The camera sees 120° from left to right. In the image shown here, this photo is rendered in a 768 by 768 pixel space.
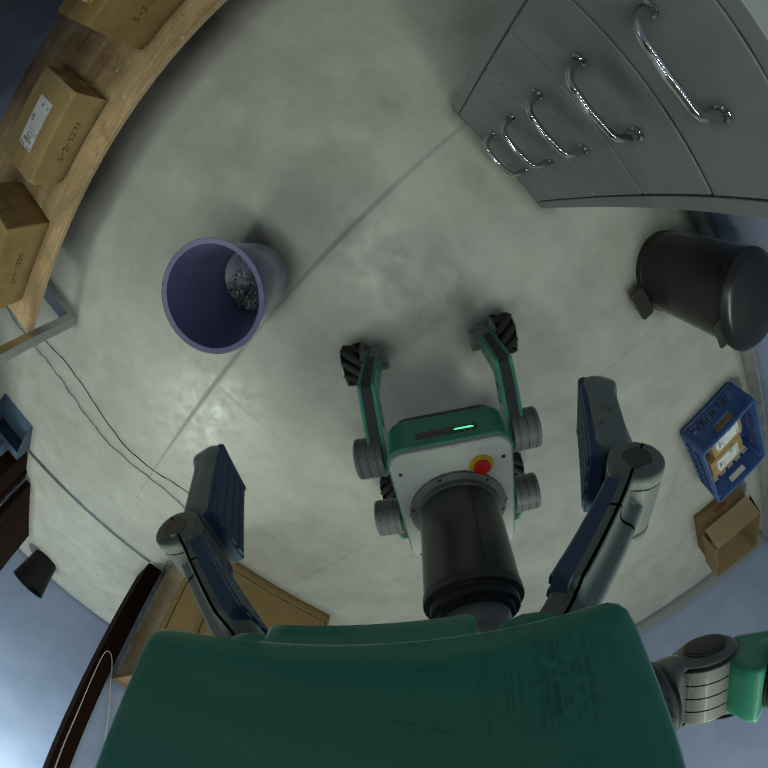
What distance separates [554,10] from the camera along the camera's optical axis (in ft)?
0.69

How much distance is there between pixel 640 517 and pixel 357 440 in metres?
0.72

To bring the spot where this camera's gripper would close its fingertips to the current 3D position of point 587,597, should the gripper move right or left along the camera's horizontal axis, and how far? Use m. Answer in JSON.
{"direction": "right", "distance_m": 0.032}

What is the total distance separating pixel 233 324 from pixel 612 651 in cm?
92.8

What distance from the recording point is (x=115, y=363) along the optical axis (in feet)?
3.44

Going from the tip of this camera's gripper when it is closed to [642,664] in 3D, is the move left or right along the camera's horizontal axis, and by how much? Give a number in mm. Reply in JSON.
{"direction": "right", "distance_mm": 23}

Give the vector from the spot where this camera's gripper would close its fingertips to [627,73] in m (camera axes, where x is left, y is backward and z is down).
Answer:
(-0.244, -0.094, -0.337)

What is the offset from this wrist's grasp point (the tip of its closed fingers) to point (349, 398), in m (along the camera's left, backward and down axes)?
(0.105, -0.936, 0.022)

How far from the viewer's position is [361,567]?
54.95 inches

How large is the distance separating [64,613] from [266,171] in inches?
145.40

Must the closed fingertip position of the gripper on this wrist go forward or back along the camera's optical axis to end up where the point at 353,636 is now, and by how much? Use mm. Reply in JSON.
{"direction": "back", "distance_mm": 82}

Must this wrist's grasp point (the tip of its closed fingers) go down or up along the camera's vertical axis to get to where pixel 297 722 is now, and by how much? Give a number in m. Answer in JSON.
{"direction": "down", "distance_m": 0.018}

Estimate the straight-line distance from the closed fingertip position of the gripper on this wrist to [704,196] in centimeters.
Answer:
44.9

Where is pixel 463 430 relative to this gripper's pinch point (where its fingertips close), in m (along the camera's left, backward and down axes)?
(-0.143, -0.544, 0.066)

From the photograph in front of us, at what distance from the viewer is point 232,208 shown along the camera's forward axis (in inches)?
33.07

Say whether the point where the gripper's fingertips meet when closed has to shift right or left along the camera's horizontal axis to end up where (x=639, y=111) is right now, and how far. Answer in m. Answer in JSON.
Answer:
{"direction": "right", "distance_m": 0.276}

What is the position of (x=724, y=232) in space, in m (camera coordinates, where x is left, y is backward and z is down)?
(-0.959, -0.656, -0.427)

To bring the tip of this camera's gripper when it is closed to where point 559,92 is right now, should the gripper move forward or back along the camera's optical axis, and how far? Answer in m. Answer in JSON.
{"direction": "forward", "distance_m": 0.223}

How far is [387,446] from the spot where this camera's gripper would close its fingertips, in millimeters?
659

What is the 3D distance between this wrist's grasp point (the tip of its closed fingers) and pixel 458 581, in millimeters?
443
